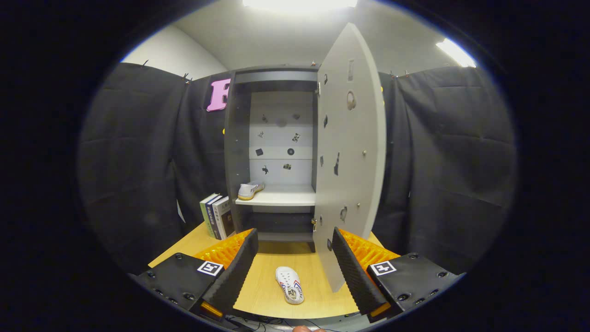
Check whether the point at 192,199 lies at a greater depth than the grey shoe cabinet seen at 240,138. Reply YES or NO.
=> YES
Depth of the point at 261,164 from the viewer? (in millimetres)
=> 779 mm
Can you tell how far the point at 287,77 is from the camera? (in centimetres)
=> 48.9 cm
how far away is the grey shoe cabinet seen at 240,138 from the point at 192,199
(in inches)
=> 23.8 in
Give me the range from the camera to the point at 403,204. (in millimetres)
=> 762 mm
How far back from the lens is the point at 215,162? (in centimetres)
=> 80.1 cm
